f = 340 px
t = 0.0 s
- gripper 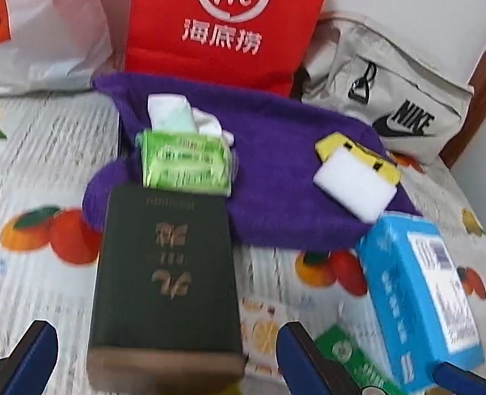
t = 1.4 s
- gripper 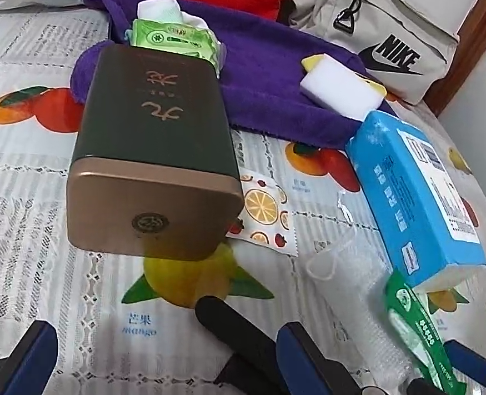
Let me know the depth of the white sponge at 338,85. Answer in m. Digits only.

0.339

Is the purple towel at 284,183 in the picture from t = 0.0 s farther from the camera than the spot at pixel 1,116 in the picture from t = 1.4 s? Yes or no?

Yes

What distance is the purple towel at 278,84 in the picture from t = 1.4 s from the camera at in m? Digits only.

0.368

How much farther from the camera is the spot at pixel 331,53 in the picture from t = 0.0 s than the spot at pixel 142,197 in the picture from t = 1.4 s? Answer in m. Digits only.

0.317

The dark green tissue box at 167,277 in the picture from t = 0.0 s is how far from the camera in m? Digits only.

0.174

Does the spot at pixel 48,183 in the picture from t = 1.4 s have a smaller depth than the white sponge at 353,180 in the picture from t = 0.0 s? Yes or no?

Yes

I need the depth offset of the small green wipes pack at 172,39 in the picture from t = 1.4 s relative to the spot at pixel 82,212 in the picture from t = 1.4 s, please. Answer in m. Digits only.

0.114

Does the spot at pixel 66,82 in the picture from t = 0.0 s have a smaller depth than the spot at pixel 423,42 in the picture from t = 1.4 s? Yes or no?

Yes

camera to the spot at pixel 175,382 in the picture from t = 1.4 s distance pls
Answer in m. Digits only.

0.144

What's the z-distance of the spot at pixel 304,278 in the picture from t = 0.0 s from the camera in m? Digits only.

0.289

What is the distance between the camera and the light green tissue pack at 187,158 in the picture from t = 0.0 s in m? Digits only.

0.270

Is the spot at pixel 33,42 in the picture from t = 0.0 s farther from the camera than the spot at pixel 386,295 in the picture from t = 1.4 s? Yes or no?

Yes

